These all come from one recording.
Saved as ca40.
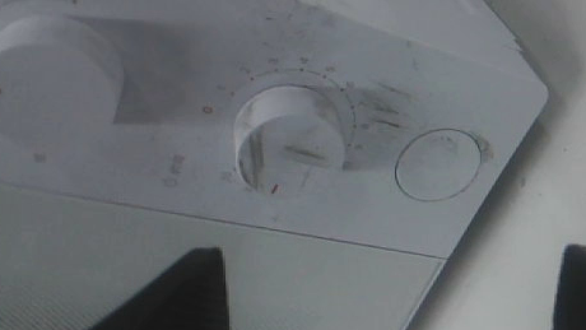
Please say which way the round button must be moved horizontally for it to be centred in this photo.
left
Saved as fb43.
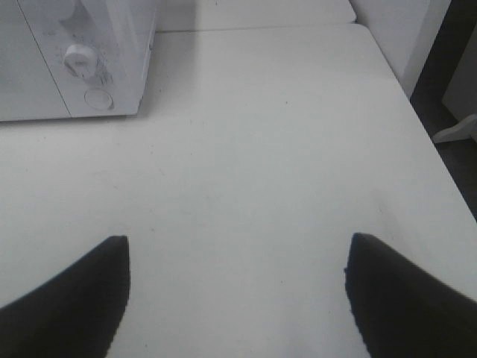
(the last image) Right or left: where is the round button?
left
